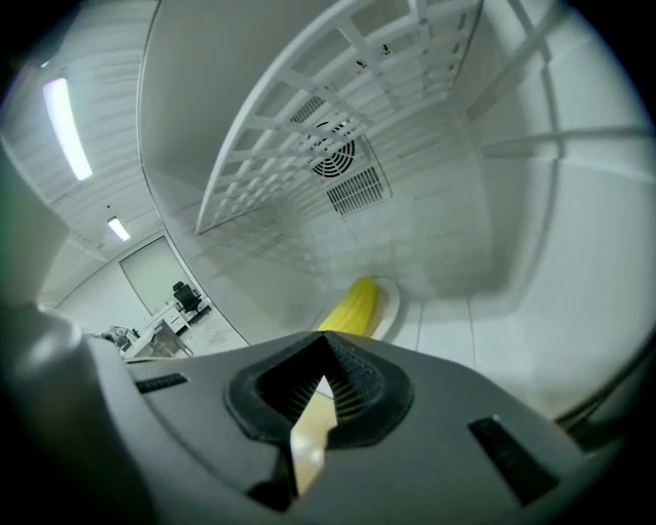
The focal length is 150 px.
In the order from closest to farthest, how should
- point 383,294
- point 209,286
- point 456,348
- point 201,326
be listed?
1. point 456,348
2. point 209,286
3. point 383,294
4. point 201,326

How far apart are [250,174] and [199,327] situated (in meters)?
4.498

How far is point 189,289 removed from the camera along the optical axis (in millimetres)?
3492

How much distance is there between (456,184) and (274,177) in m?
0.222

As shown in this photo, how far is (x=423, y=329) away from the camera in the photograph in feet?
0.555

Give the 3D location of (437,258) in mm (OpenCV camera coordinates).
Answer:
(159, -3, 198)

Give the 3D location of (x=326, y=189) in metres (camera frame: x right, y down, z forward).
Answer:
(-0.002, -0.113, 0.230)

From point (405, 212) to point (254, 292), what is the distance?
0.269 meters

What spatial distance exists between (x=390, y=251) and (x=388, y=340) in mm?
132

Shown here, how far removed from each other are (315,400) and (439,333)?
20.9 centimetres

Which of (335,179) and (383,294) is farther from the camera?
(383,294)

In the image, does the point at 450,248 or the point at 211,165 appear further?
the point at 211,165

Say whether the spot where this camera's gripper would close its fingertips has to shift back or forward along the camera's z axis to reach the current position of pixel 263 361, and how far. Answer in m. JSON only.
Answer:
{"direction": "back", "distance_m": 0.044}

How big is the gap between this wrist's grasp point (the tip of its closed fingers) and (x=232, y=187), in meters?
0.159

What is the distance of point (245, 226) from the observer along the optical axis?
0.844ft

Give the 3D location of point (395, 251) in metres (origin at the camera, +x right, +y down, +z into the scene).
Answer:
(0.105, -0.014, 0.229)

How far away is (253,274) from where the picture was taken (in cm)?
25.7

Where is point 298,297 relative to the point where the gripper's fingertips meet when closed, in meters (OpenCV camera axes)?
(-0.054, 0.025, 0.213)

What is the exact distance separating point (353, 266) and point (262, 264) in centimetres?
16.8

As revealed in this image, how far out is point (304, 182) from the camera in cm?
24.0

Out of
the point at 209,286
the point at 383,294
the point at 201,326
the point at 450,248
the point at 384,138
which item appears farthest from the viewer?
the point at 201,326

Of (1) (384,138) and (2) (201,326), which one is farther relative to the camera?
(2) (201,326)

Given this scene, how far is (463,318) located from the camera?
147 millimetres

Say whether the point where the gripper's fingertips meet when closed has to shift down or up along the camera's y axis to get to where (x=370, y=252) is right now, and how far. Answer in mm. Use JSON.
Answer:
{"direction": "up", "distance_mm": 67}

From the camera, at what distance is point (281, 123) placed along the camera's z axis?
0.079 m

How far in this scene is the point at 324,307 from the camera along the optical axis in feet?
1.041

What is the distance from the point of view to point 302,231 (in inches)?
11.87
